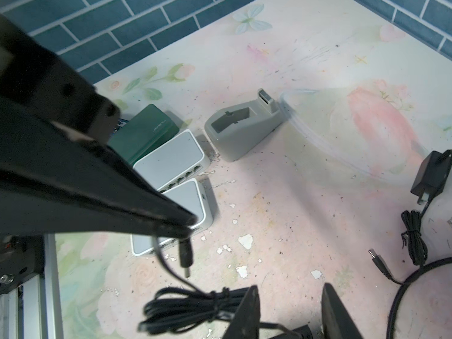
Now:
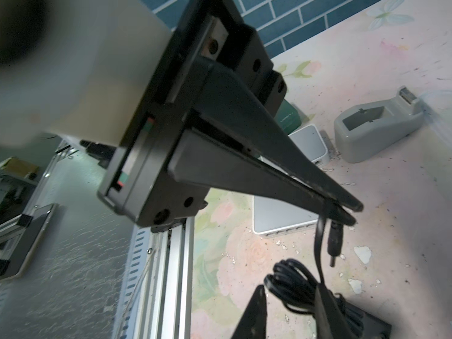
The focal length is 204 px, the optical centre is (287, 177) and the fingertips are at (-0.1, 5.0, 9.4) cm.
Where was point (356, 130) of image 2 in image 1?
[223, 132]
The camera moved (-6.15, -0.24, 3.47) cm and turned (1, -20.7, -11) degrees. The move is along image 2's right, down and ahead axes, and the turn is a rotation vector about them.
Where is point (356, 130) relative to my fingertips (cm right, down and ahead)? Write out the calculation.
In image 1: (223, 132)
Lens distortion: small
Corrected for the turn = (223, 132) rotated by (-1, 20.7, 11) degrees = (307, 133)
Shift in x = 307 - 356 = -49 px
Pixels from centre = 307 - 287 = 20 px
Depth = (focal length * move right - pixels from centre * move ahead) / shift = (204 * (-6.15) - 20 * 3.47) / (-49) = (-1254.6 - 69.4) / (-49) = -1324 / (-49) = 27.0 cm
Right of the camera ≈ 9.1 cm
Down from the camera ≈ -5.9 cm
From the fingertips = (right, down, depth) - fingertips = (9.1, -5.9, 27.0) - (-0.1, 5.0, 9.4) = (9.2, -10.9, 17.6) cm
Would closing now pinch that exact spot? no
